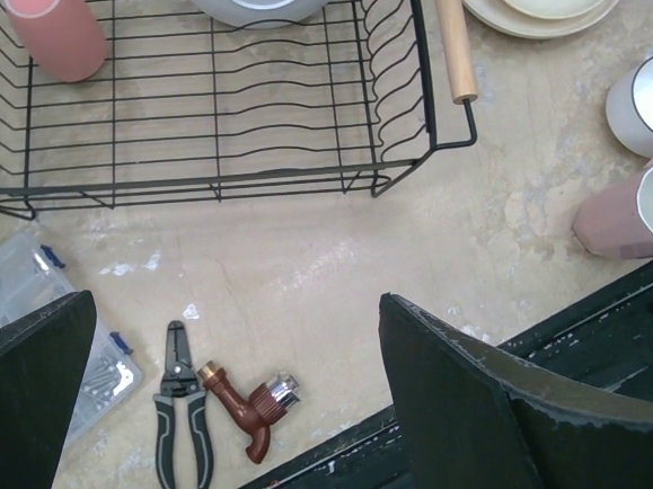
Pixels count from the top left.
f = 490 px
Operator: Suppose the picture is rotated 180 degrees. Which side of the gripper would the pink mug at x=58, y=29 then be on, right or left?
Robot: Right
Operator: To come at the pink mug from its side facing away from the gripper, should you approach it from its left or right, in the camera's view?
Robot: Left
